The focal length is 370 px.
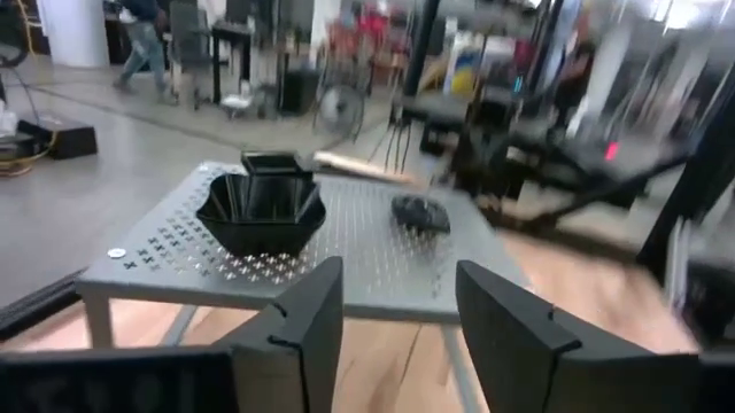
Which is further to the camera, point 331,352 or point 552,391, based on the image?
point 331,352

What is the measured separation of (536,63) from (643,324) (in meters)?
0.92

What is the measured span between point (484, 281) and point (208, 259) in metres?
0.25

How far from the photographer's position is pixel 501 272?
33.0 centimetres

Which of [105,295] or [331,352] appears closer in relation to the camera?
[331,352]

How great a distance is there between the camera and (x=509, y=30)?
124.5 centimetres

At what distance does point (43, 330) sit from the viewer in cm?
39.9

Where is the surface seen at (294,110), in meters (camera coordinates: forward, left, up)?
(3.948, 0.809, 1.059)

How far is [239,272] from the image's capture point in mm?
279

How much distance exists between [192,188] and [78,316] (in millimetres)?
211

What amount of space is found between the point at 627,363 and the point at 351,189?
39.6 cm

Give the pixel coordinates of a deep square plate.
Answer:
(263, 212)

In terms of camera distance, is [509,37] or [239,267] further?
[509,37]

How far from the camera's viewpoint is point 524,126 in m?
1.26

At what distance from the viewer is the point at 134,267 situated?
0.27 metres

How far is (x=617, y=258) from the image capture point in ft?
2.60

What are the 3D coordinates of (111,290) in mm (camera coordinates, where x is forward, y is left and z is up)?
(251, 176, -55)

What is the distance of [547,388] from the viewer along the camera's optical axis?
0.201ft

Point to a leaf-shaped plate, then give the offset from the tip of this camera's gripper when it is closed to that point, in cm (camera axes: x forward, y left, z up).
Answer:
[424,215], offset (28.0, -4.6, 1.4)
